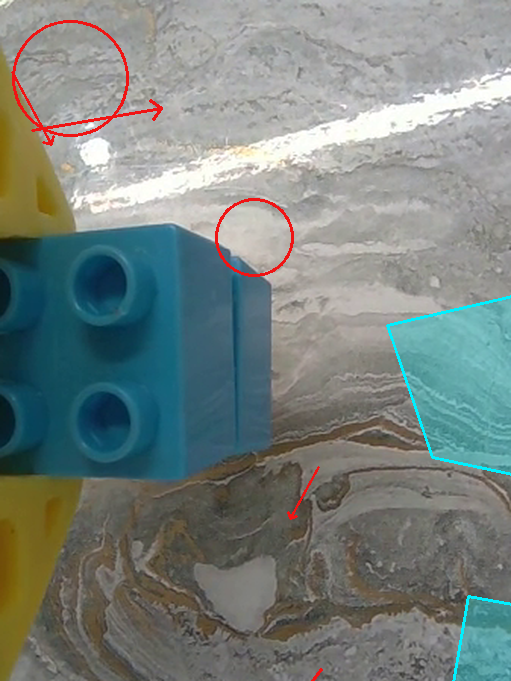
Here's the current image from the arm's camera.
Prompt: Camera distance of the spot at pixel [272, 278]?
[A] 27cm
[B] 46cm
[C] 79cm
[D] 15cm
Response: D

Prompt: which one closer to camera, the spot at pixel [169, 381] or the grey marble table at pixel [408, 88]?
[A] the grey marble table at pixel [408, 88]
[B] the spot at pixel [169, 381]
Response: B

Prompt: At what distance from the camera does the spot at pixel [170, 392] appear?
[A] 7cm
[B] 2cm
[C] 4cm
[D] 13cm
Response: A

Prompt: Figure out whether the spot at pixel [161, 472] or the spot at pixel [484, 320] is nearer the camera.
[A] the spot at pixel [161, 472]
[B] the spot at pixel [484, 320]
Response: A

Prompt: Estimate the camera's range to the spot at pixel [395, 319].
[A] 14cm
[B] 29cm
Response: A

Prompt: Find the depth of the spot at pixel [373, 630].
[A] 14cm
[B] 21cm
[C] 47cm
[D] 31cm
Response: A

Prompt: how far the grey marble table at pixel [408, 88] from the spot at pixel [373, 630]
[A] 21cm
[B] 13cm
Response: B

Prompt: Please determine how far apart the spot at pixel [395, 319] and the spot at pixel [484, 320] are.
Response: 2cm

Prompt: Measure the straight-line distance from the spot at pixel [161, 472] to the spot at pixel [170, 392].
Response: 1cm

